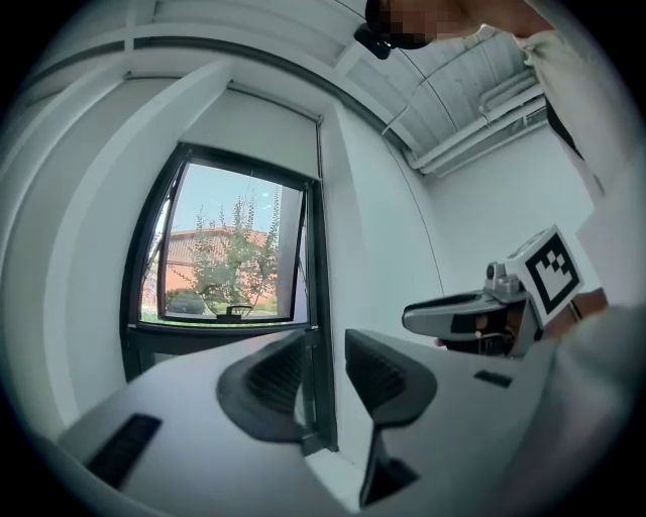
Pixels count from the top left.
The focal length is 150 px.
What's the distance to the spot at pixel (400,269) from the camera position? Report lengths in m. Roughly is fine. approximately 0.61 metres
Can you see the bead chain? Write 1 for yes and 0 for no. 0
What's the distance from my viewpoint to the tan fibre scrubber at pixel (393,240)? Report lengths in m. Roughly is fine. I don't see any tan fibre scrubber in this image.
